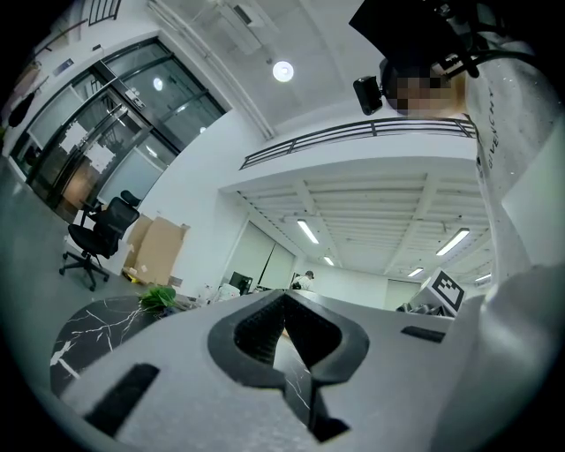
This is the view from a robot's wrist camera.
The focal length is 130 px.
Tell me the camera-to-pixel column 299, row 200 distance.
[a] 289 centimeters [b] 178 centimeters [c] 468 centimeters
a
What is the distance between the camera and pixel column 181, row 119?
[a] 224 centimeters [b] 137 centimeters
a
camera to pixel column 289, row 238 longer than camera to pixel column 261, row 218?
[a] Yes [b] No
a
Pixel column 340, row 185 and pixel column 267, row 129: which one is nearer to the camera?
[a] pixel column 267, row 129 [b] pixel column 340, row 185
b
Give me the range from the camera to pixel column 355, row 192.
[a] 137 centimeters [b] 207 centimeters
b
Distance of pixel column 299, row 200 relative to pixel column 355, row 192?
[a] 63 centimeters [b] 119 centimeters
b
